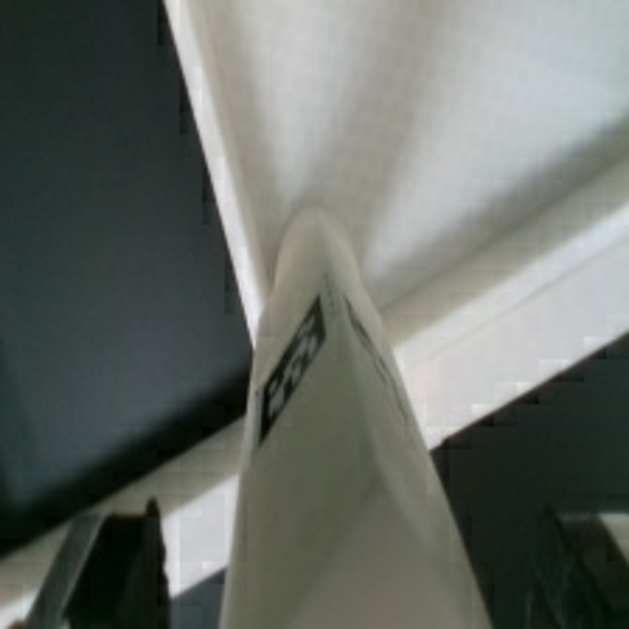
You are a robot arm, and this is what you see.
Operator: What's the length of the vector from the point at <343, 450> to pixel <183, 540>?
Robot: 13.4 centimeters
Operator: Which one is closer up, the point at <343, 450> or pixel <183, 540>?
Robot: The point at <343, 450>
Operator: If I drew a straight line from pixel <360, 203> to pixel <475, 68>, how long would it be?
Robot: 5.4 centimeters
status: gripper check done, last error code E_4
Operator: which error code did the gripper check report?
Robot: It reported error code E_4.
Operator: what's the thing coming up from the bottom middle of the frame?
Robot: It's a long, pale object with a rounded tip and a black-and-white label on its side, but I can't tell exactly what it is.
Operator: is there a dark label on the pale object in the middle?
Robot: Yes, there's a black label with white markings on its left side.
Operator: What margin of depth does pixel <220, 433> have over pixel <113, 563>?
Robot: 12.6 centimeters
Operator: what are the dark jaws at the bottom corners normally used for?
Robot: They're gripper fingers, used for grasping and holding objects.
